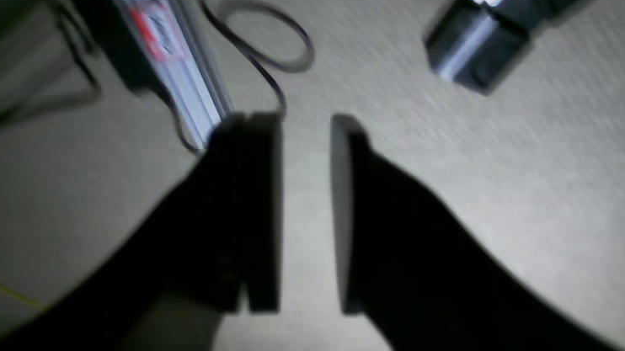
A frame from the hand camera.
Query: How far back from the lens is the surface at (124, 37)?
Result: Depth: 649 mm.
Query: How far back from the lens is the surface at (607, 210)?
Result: Depth: 827 mm.
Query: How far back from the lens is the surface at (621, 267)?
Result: Depth: 909 mm.
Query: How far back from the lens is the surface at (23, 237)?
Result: Depth: 1115 mm.
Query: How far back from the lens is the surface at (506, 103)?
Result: Depth: 715 mm.
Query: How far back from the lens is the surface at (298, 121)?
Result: Depth: 781 mm.
